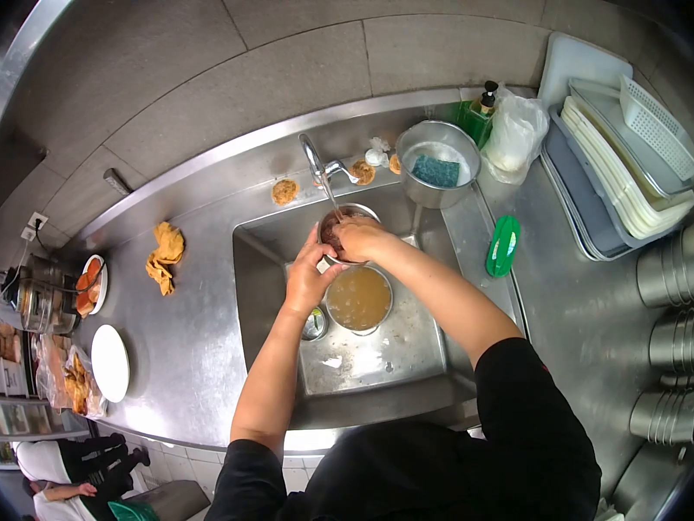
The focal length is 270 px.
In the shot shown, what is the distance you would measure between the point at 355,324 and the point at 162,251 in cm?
60.7

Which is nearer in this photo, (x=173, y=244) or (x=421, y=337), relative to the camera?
(x=173, y=244)

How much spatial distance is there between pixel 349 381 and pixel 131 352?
0.735 metres

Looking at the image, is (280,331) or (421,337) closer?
(280,331)

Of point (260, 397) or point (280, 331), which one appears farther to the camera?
point (280, 331)

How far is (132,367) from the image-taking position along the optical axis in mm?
581

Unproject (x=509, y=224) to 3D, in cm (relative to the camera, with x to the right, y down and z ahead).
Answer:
(33.3, -7.4, 47.0)

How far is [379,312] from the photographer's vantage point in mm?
790

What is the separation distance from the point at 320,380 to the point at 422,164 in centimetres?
74.5

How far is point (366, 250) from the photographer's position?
441mm

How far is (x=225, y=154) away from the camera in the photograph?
0.533 metres

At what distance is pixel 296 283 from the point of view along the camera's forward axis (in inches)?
17.69

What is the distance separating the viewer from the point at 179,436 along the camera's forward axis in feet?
1.632

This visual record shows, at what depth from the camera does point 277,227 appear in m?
0.741

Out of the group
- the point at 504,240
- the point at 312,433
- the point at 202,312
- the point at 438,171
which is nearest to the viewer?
the point at 504,240

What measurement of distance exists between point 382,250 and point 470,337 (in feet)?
0.628

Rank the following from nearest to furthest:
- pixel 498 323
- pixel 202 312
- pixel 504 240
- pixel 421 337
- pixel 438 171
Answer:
1. pixel 498 323
2. pixel 504 240
3. pixel 438 171
4. pixel 202 312
5. pixel 421 337

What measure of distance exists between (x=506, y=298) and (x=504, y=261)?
8.8cm

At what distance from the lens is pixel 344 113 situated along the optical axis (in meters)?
0.502

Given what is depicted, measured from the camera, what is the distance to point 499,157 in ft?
1.657

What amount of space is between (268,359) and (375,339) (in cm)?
54.6

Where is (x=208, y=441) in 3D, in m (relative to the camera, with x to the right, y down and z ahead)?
(-0.352, 0.462, 0.496)

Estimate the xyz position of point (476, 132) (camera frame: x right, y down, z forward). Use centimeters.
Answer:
(29.1, -28.6, 49.5)
